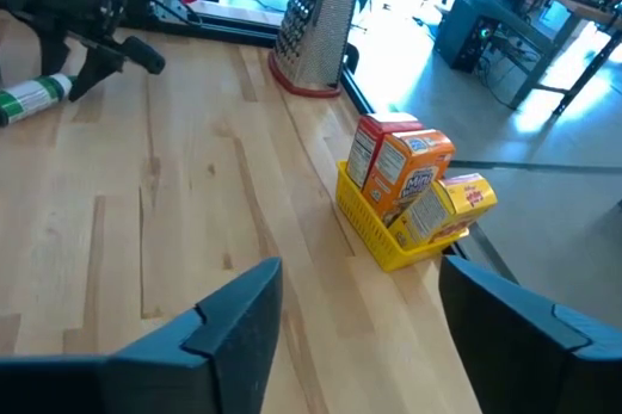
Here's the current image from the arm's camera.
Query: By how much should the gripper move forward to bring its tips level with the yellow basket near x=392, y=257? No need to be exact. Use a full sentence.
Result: In the pointing direction, the distance still to close between the jaws and the yellow basket is 12 inches.
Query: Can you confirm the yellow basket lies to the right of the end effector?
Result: yes
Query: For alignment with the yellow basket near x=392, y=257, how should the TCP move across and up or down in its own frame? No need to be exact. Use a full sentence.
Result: To center the yellow basket near x=392, y=257 on the tool axis, the gripper moves 2 inches to the right and 6 inches down.
